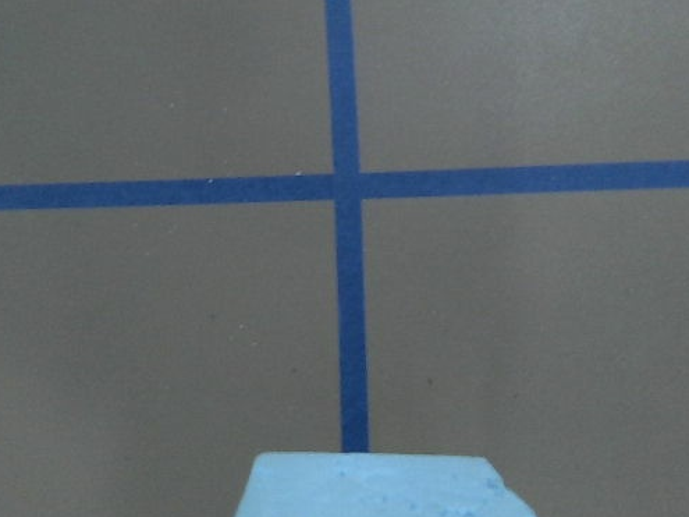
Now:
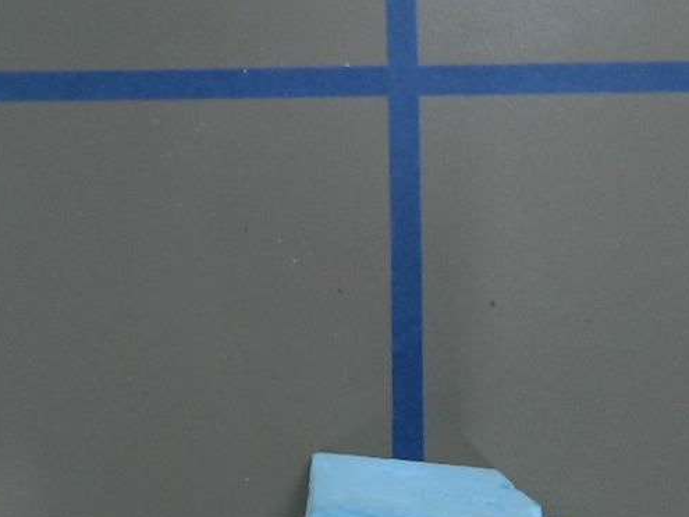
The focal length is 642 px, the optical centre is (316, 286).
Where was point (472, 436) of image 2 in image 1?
hidden
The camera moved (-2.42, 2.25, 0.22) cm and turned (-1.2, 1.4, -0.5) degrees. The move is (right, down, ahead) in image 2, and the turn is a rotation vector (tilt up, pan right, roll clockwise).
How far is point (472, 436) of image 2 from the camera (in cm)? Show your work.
Match in image 1: hidden, so can't triangulate
Depth ≈ 22.7 cm
